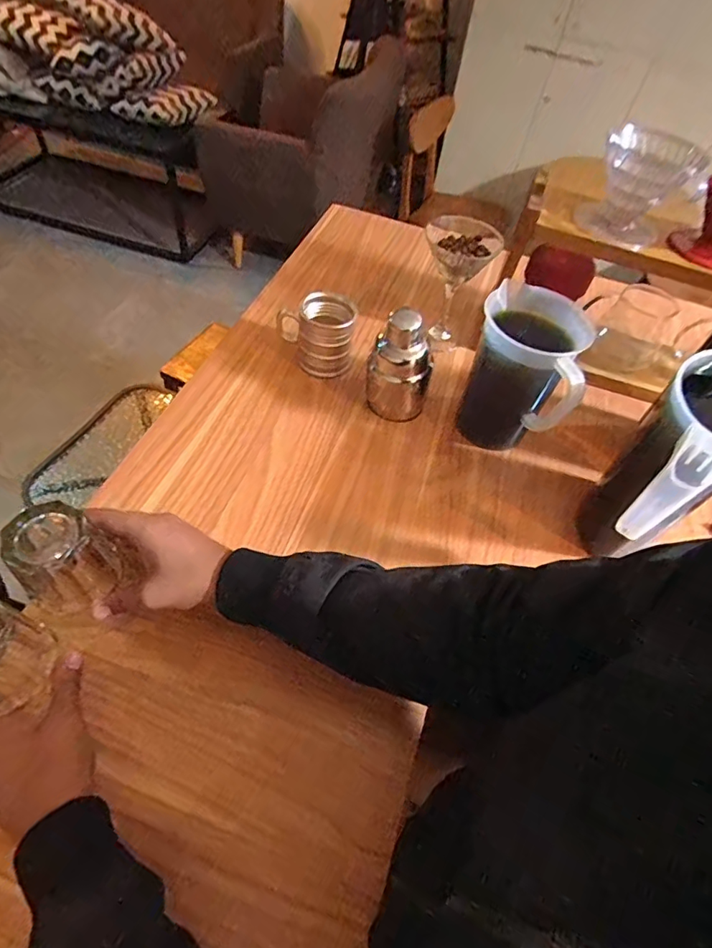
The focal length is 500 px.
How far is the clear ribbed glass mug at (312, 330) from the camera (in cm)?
67.8
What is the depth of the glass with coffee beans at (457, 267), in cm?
70.7
